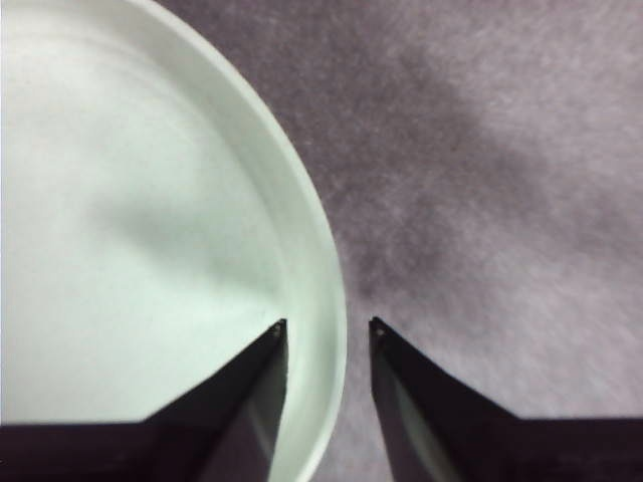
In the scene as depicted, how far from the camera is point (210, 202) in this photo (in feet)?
0.49

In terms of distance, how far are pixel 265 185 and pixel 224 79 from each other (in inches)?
1.27

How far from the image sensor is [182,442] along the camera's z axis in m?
0.06

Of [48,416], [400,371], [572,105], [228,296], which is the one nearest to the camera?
[400,371]

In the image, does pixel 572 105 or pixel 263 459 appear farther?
pixel 572 105

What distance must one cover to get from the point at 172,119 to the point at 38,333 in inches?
3.96

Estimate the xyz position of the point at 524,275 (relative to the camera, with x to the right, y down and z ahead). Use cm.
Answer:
(6.3, 1.1, 14.7)

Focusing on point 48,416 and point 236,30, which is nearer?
point 236,30

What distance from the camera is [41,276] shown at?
6.65 inches

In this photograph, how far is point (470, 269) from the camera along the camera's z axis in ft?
0.49

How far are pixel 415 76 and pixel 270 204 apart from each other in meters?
0.06

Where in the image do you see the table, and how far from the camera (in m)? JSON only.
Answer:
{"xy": [482, 201], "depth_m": 0.144}

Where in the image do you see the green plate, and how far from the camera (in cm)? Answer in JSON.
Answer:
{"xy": [141, 222], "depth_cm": 15.7}

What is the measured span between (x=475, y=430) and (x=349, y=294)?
0.10 meters

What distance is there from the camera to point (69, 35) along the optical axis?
5.38 inches

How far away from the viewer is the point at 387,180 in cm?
14.7

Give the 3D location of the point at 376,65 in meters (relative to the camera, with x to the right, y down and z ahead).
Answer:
(0.014, -0.054, 0.140)

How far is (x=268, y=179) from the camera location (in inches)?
5.34

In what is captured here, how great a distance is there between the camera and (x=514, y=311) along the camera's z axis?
0.15 metres
